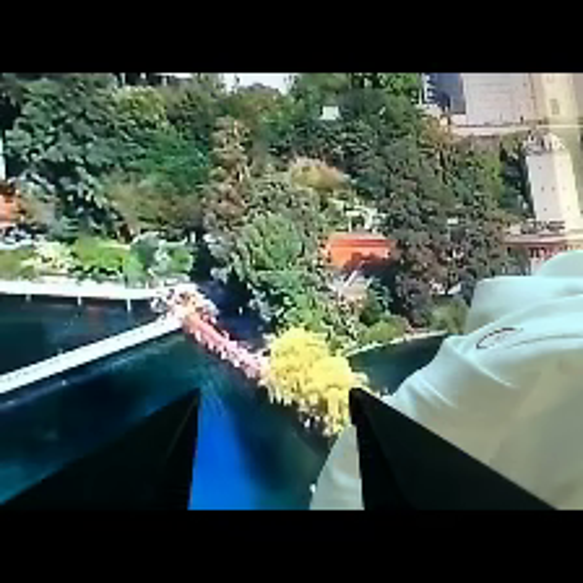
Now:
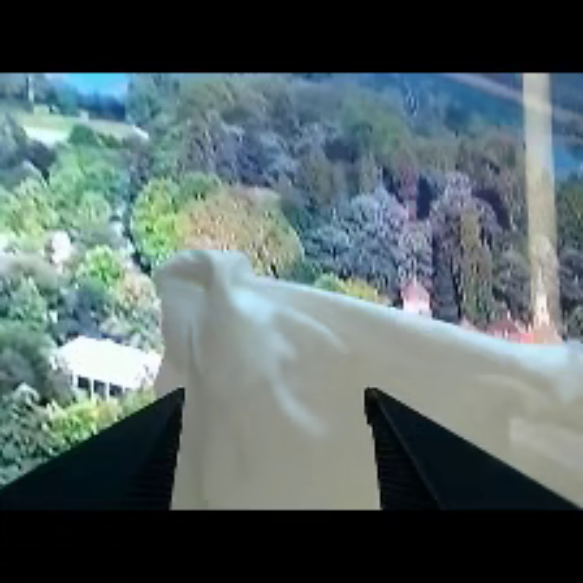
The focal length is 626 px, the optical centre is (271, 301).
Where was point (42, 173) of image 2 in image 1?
out of view
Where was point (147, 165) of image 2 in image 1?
out of view
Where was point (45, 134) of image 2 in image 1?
out of view
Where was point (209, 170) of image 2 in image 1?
out of view
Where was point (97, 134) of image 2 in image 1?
out of view
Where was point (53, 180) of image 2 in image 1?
out of view
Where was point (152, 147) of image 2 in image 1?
out of view
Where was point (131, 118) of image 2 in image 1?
out of view
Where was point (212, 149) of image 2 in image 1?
out of view
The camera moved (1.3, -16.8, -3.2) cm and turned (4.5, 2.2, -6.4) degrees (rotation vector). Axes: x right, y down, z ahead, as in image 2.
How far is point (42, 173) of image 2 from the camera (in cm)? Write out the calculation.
Match in image 1: out of view, so can't triangulate
Estimated depth ≈ 34.9 cm
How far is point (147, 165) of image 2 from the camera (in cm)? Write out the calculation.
Match in image 1: out of view, so can't triangulate
Estimated depth ≈ 36.9 cm
